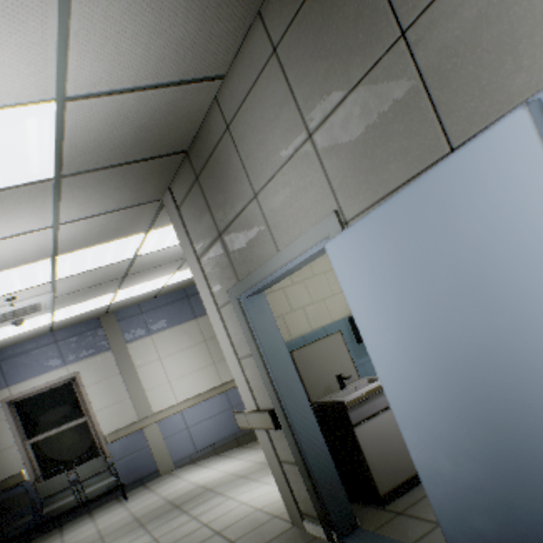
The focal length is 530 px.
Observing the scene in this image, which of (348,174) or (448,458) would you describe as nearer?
(448,458)

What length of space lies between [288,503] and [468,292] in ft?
11.5

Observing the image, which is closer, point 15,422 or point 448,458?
point 448,458

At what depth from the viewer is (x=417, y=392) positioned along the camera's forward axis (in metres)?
2.42

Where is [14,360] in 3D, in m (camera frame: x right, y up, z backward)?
(-4.60, -1.64, -9.73)

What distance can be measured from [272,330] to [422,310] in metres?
2.19

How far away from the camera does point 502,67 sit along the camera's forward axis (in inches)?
68.9

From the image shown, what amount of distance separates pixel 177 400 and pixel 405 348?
8.83 metres

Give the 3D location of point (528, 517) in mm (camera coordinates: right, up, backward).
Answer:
(1007, -961, -1977)

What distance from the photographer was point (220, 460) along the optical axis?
972cm

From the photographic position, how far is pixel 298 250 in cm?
320

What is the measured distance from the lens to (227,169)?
378 centimetres

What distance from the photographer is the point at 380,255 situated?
2.35 m

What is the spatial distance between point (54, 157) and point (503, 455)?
122 inches

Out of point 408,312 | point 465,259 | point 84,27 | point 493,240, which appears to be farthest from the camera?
point 84,27

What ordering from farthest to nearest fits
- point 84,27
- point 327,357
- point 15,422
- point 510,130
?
point 15,422 → point 327,357 → point 84,27 → point 510,130

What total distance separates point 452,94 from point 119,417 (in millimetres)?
9526

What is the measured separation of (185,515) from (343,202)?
5.43 m

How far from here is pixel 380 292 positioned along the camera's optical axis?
2442 mm

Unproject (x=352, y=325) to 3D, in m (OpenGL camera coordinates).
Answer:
(0.82, -0.56, -5.28)

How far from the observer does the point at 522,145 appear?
152 centimetres

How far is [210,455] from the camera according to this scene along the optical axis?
34.5ft

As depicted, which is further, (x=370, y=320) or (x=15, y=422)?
(x=15, y=422)
